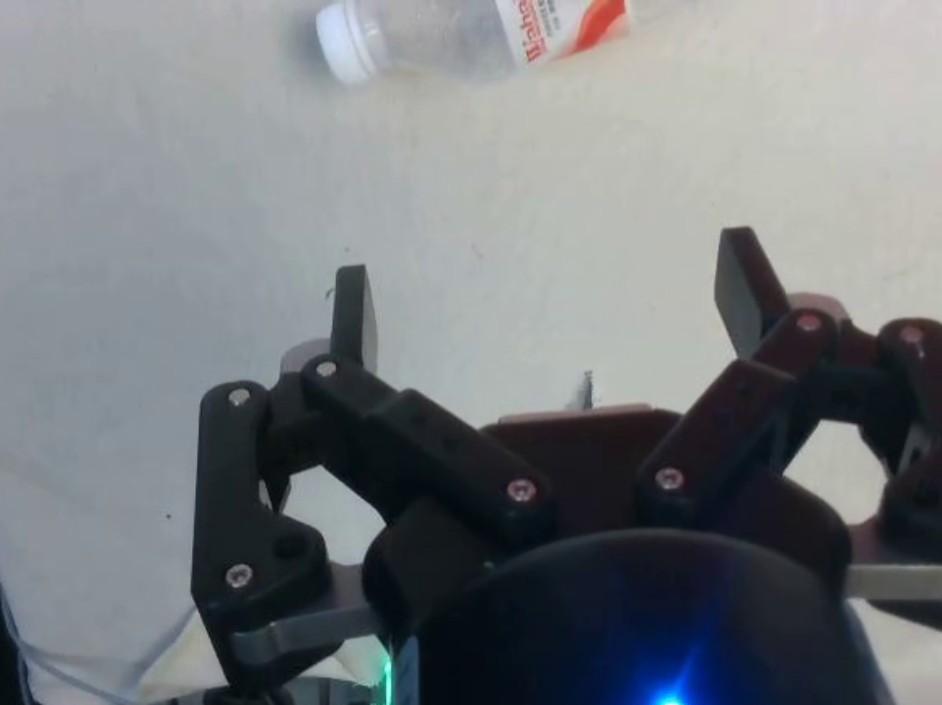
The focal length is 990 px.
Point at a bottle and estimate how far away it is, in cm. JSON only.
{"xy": [470, 39], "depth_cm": 38.9}
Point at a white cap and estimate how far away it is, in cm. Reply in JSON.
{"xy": [339, 28], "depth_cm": 40.3}
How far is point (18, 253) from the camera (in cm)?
51.8
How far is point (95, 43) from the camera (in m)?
0.447
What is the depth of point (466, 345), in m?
0.560
